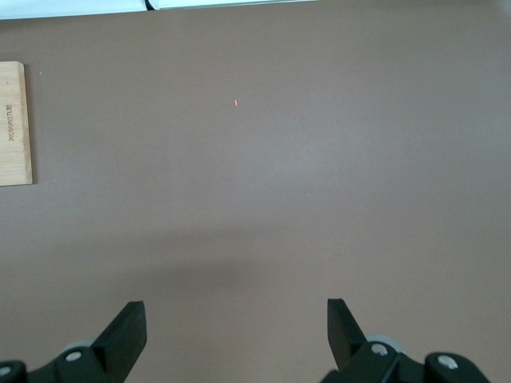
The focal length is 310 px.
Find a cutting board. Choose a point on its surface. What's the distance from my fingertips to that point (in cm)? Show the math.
Where the fingertips would meet: at (237, 305), depth ~ 16.4 cm
Cutting board: at (14, 124), depth ~ 58.9 cm
Ahead = object depth - fingertip depth = 58.9 - 16.4 = 42.5 cm
Right of the fingertips ~ -45.6 cm
Down from the fingertips ~ -19.2 cm
Straight-line distance = sqrt(ahead**2 + right**2 + down**2) = sqrt(42.5**2 + (-45.6)**2 + (-19.2)**2) = 65.2 cm
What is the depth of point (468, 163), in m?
0.609
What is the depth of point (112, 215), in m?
0.609
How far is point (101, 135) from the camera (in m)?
0.607
